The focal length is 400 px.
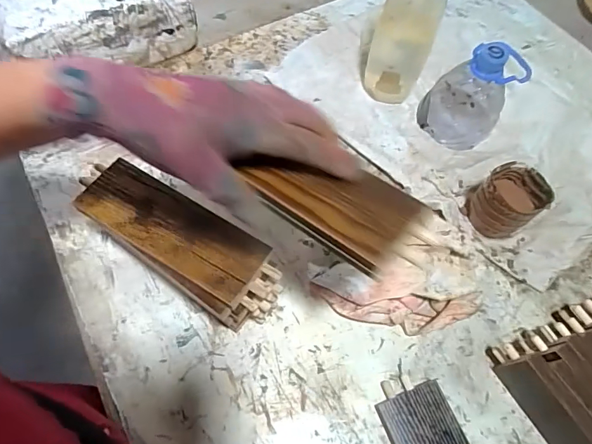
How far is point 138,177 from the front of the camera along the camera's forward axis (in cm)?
39.3

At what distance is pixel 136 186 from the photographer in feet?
1.279

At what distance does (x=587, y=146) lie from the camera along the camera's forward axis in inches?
21.33

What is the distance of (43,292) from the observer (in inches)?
58.69

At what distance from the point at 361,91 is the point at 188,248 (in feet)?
1.196

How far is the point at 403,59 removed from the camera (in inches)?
21.62

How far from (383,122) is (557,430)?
40.3 centimetres

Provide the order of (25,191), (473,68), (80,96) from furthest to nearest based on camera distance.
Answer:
(25,191)
(473,68)
(80,96)

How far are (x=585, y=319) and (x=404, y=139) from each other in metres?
0.293

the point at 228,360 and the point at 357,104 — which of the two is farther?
the point at 357,104

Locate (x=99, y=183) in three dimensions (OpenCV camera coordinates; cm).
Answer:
(-19.0, -3.7, 39.0)

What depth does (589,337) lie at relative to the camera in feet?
1.229

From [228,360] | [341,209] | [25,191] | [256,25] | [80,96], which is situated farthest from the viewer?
[25,191]

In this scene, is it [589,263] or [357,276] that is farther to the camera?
[589,263]

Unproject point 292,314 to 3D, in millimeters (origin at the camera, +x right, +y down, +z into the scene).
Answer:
(-3, 100, 432)

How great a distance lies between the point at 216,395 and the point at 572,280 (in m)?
0.422

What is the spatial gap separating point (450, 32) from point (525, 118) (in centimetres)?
19.5

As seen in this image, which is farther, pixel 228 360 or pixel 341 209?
pixel 228 360

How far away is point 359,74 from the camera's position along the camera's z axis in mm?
600

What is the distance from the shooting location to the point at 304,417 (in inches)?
15.29

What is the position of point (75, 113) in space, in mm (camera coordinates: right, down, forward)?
(-123, -60, 225)

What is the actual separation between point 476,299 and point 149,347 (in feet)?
1.098

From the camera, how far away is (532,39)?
2.138 ft
